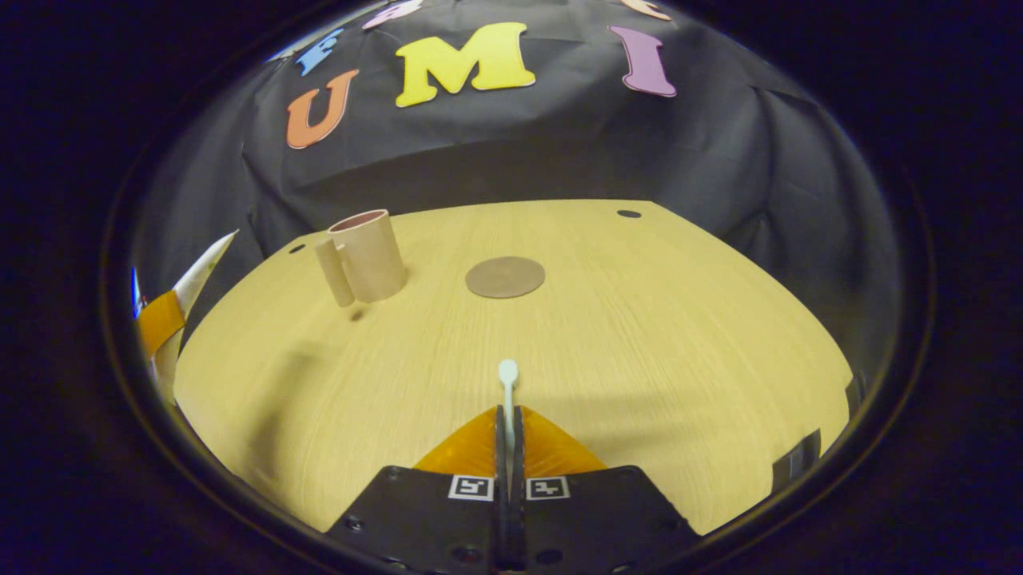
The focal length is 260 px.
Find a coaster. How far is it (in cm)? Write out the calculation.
Pixel: (505, 276)
Edge pixels: (466, 277), (545, 277)
Size in the image = 545 - 466 = 79 px
Physical size ≈ 9.3 cm
Depth = focal length × physical size / size in the image = 260 × 9.3 / 79 = 30.6 cm
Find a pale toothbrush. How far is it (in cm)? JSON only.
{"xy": [507, 379], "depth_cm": 16.3}
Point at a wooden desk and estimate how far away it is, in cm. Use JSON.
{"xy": [638, 336], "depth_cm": 19.9}
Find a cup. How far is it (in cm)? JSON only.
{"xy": [364, 255], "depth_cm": 24.1}
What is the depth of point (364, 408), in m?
0.151
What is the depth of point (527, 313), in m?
0.237
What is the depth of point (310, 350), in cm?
20.2
